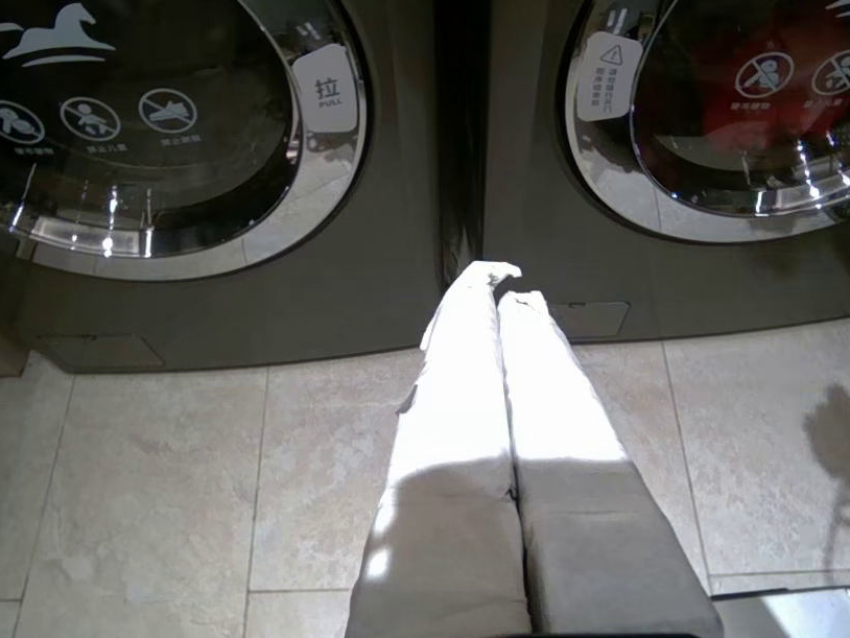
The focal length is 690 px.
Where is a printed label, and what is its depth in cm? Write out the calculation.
Pixel: (611, 58)
Opposite edges: (596, 120), (616, 34)
Size in the image = √((616 − 596)² + (120 − 34)²) = 88 px
True size ≈ 8.9 cm
Distance = focal length × true size ÷ size in the image = 690 × 8.9 ÷ 88 = 69.8 cm
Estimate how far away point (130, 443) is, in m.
1.137
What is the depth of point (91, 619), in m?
1.008
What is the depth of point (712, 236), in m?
0.879
